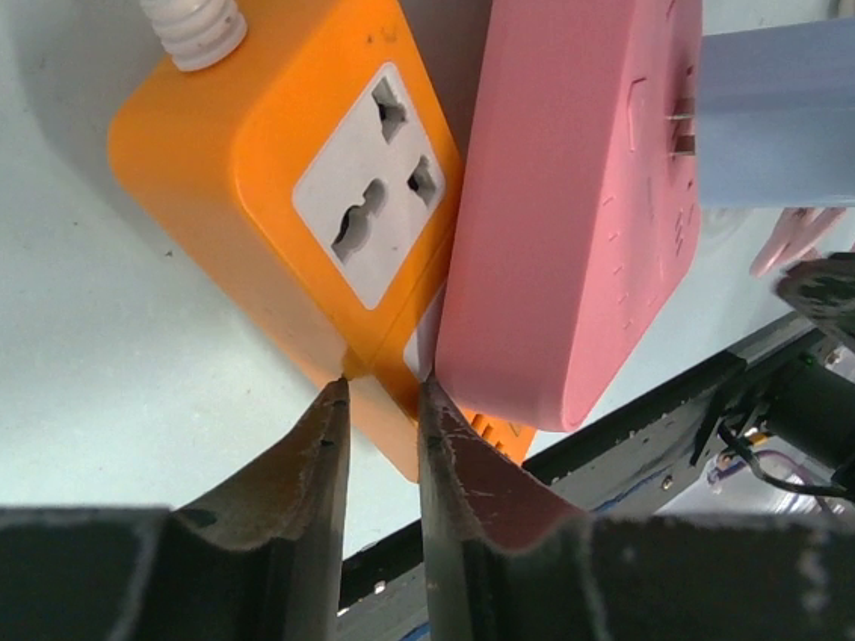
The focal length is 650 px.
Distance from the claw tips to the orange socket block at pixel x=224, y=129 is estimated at 7.7 cm.
